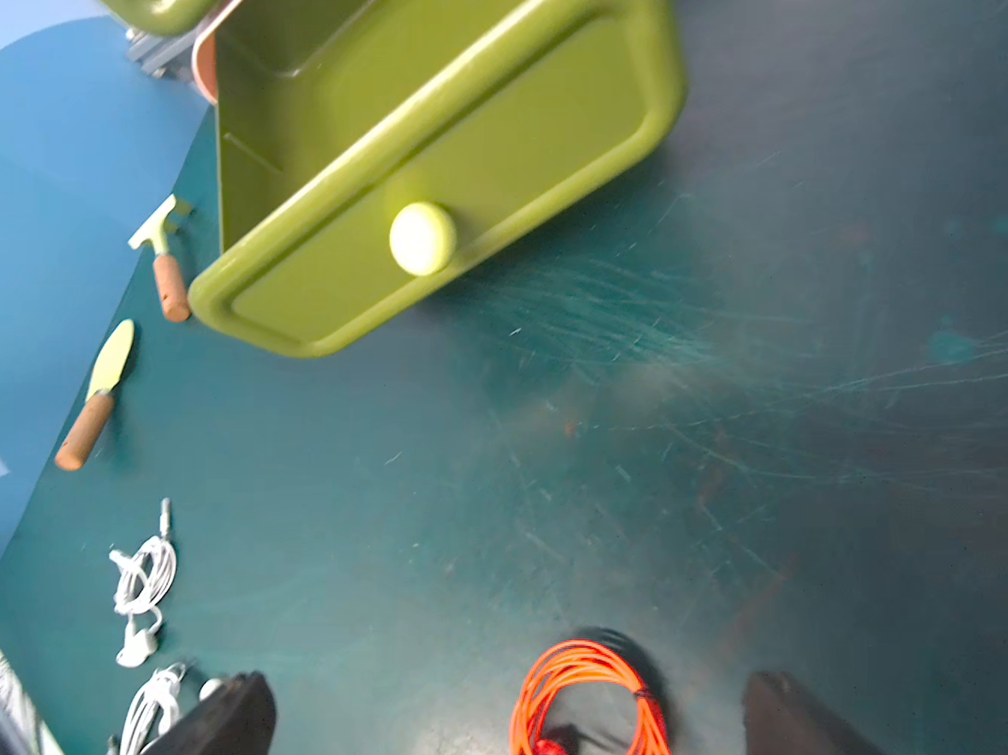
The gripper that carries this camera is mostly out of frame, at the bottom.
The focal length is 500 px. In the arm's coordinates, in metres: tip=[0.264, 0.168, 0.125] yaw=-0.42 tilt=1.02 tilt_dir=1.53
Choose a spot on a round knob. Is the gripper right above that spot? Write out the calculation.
Round knob: pixel (421, 235)
Where the gripper would land: (651, 701)
Offset right in the picture ≈ -0.037 m
Offset up in the picture ≈ 0.140 m
Picture right, in the arm's axes = (cos(yaw), sin(yaw)) = (cos(-0.42), sin(-0.42)) = (0.913, -0.408)
Picture up, in the arm's axes = (-sin(yaw), cos(yaw)) = (0.408, 0.913)
Move = offset right * picture right + offset up * picture up = -0.037 * (0.913, -0.408) + 0.140 * (0.408, 0.913) = (0.023, 0.143) m
Goal = tip + move = (0.264, 0.168) + (0.023, 0.143) = (0.287, 0.311) m
Length of the move = sqrt(0.023^2 + 0.143^2) = 0.145 m
Lined up (within 0.02 m)? 0.145 >= 0.02, so no
